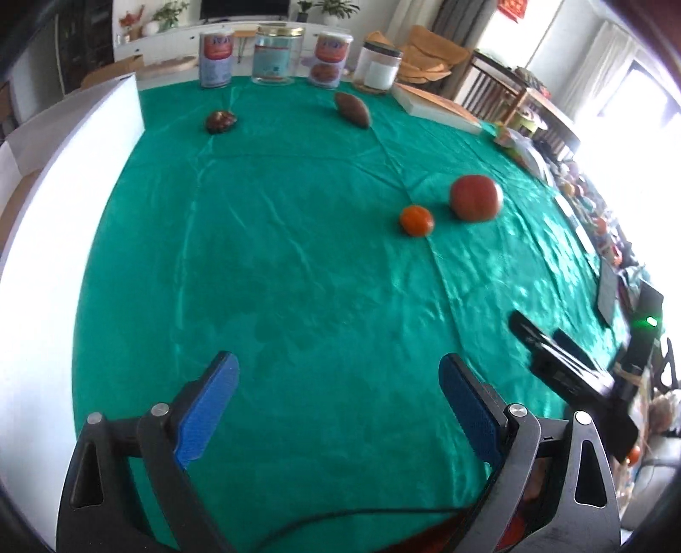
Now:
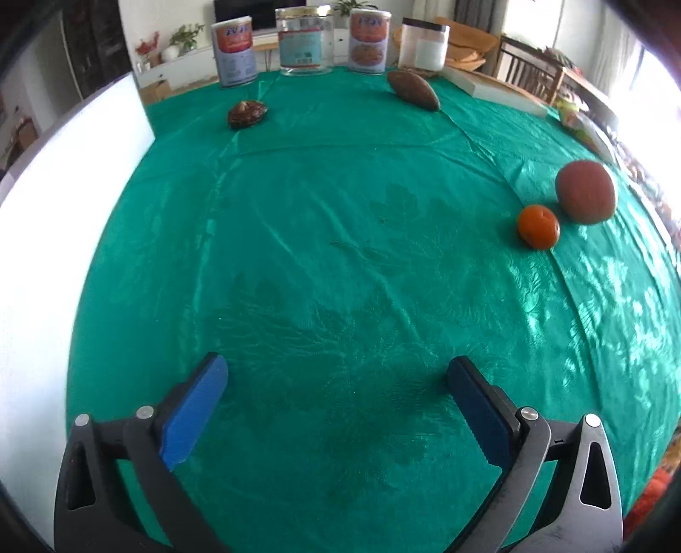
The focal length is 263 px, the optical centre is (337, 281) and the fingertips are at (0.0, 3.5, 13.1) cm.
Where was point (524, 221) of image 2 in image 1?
[403, 216]
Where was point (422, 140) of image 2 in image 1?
[345, 154]
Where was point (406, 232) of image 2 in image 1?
[315, 218]
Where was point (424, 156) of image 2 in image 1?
[343, 167]
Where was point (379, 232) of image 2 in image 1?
[298, 216]
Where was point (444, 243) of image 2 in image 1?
[342, 226]
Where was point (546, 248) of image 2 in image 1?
[420, 235]
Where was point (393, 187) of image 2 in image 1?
[314, 189]
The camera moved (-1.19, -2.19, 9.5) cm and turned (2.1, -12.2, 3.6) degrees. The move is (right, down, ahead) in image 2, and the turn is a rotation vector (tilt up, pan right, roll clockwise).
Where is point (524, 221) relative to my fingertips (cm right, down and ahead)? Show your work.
In image 1: (403, 216)
Lens distortion: too large to triangulate
Estimated depth ≈ 14.3 cm
Right of the camera ≈ 12.8 cm
Down from the camera ≈ -4.1 cm
Offset = (right, down, depth) - fingertips = (12.8, -4.1, 14.3) - (0.0, 3.5, 13.1) = (12.8, -7.6, 1.2) cm
Between the fingers? no
